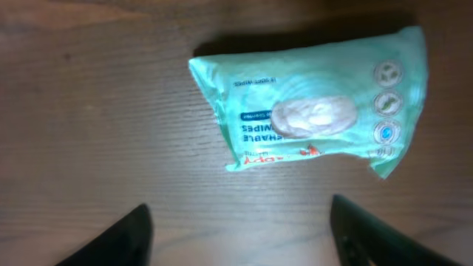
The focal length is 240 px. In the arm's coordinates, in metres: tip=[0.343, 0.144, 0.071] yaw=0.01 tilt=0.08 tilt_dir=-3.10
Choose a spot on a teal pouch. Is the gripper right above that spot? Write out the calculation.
Teal pouch: at (307, 103)
Where the gripper would land: (241, 154)
Offset right in the picture ≈ 0.033 m
Offset up in the picture ≈ 0.033 m
Picture right, in the arm's axes = (cos(yaw), sin(yaw)) = (cos(0.01), sin(0.01)) = (1.000, 0.010)
Picture up, in the arm's axes = (-sin(yaw), cos(yaw)) = (-0.010, 1.000)
Move = offset right * picture right + offset up * picture up = 0.033 * (1.000, 0.010) + 0.033 * (-0.010, 1.000) = (0.033, 0.033) m
New position = tip + move = (0.343, 0.144) + (0.033, 0.033) = (0.376, 0.177) m
Length of the move = sqrt(0.033^2 + 0.033^2) = 0.047 m
Lined up (within 0.02 m)? 0.047 >= 0.02, so no
